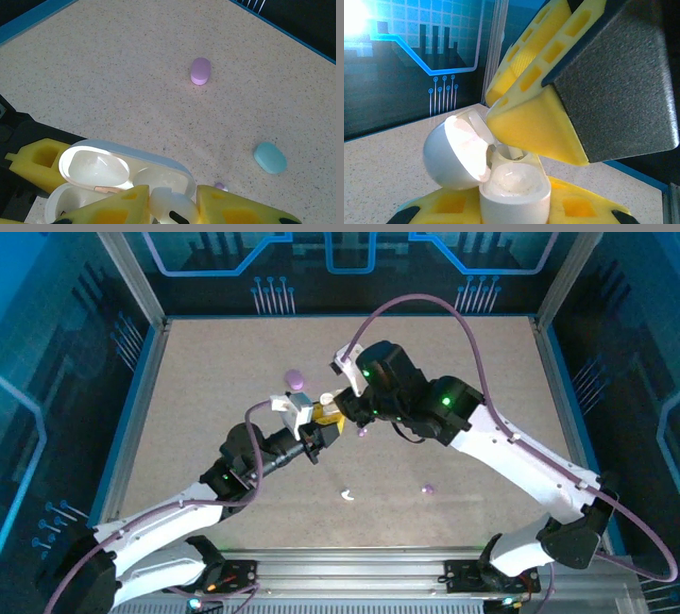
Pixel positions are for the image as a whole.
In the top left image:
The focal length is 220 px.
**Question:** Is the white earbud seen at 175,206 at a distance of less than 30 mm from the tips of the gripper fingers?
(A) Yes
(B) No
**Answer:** A

